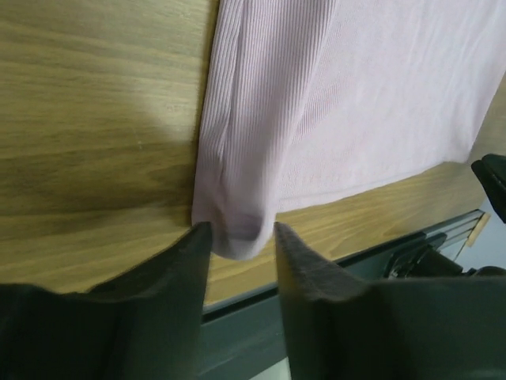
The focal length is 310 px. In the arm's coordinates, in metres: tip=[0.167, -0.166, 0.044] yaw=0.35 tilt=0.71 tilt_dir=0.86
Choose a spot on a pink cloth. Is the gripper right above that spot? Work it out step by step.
Pink cloth: at (336, 99)
Spot straight below the gripper: (227, 215)
Error right in the picture ≈ 0.103 m
Error up in the picture ≈ 0.037 m
Picture right, in the arm's axes = (cos(yaw), sin(yaw)) = (cos(0.35), sin(0.35)) = (0.939, 0.343)
Picture up, in the arm's axes = (-sin(yaw), cos(yaw)) = (-0.343, 0.939)
Move = error right × picture right + error up × picture up = 0.103 × (0.939, 0.343) + 0.037 × (-0.343, 0.939) = (0.084, 0.070) m
Goal = tip + move = (0.167, -0.166) + (0.084, 0.070) = (0.251, -0.096) m
Length of the move = √(0.084² + 0.070²) = 0.109 m
Lined up (within 0.02 m)? 0.109 ≥ 0.02, so no
